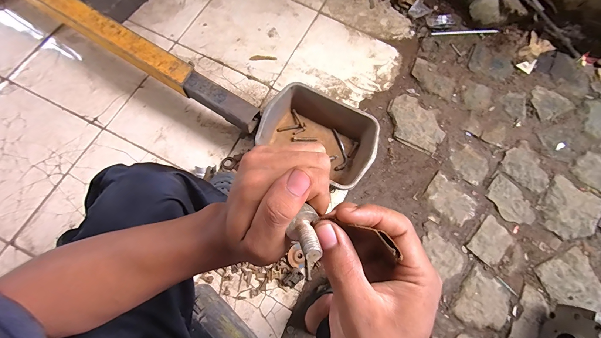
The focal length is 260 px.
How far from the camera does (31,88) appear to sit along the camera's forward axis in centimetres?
85.7

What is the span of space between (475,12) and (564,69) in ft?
1.28

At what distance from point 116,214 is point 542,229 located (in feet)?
3.65

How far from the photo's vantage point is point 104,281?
229mm

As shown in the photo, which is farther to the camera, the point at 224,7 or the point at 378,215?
the point at 224,7

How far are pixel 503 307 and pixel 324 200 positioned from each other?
0.89m

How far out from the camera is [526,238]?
81.7 centimetres

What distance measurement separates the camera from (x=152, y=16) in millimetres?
987

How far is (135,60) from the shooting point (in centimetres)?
76.3

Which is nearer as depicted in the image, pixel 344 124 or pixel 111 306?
pixel 111 306

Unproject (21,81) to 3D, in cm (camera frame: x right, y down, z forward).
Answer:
(-92.1, -29.0, 86.6)

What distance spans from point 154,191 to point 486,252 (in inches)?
35.39

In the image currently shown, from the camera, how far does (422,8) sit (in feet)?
3.38

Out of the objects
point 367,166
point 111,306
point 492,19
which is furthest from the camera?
point 492,19

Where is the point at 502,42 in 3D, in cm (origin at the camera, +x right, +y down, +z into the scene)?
(76.8, -48.1, 99.8)

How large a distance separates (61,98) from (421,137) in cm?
120.4

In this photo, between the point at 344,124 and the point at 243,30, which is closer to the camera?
the point at 344,124

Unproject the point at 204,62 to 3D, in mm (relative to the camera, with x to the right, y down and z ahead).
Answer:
(-344, -383, 940)

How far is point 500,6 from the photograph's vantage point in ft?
3.07

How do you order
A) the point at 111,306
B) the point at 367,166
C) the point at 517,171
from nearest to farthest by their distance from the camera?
the point at 111,306 → the point at 367,166 → the point at 517,171

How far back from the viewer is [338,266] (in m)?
0.16

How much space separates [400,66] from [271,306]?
924 mm

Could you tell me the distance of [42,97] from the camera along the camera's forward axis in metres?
0.85
